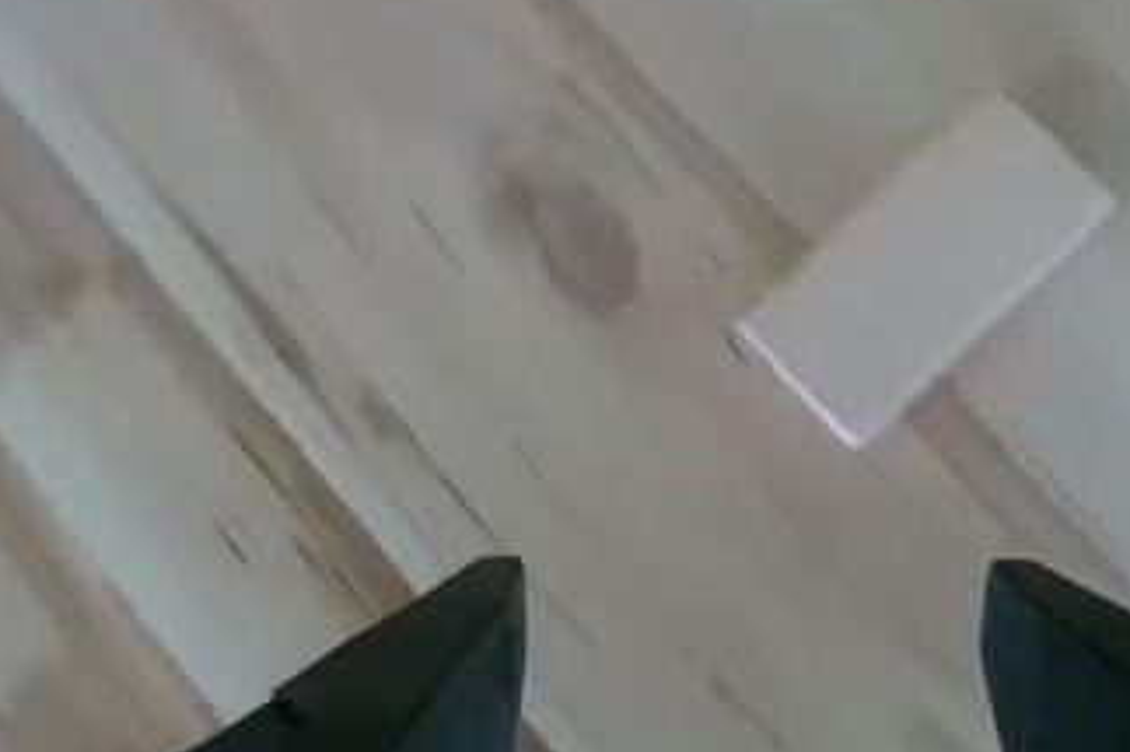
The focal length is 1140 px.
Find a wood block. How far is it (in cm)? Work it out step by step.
Location: (991, 204)
Edges: (796, 391), (1056, 141)
Apparent span = sqrt((1056 - 796)^2 + (391 - 141)^2) = 361 px
Physical span: about 6.1 cm
Distance = focal length * physical span / apparent span = 1140 * 6.1 / 361 = 19.3 cm
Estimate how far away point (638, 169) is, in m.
0.21
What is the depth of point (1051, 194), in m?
0.19
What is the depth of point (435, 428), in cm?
21.3
